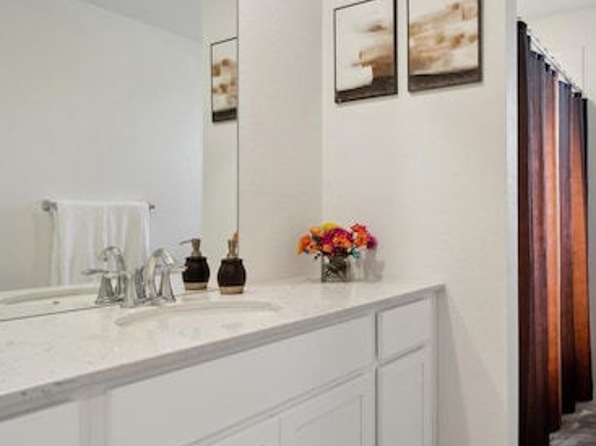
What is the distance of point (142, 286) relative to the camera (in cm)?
162

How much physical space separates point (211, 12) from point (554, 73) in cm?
167

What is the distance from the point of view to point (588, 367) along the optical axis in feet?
9.01

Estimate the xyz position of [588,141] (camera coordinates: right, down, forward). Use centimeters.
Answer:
(183, -51, 290)

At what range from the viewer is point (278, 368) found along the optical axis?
1.23m

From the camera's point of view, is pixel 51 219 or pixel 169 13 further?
pixel 169 13

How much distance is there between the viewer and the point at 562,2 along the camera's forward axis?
2856 mm

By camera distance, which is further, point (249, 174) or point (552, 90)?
point (552, 90)

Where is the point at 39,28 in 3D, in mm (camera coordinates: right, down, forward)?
(-661, -512, 1461)

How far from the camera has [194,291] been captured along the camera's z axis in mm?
1769

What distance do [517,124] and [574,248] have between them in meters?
1.14

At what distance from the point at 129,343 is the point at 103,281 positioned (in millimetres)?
528

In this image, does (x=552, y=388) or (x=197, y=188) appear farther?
(x=552, y=388)

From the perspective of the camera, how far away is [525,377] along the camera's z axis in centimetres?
192

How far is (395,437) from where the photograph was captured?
1631 millimetres

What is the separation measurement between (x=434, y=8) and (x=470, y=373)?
1.41 metres

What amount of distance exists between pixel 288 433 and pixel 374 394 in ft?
1.31

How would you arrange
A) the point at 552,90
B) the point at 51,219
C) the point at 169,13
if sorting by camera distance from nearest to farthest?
1. the point at 51,219
2. the point at 169,13
3. the point at 552,90

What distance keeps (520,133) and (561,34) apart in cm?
157

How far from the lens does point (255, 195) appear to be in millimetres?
1997

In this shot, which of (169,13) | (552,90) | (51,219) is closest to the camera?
(51,219)

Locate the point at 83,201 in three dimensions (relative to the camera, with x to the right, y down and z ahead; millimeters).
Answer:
(-586, -59, 1540)

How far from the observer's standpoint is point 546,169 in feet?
7.46
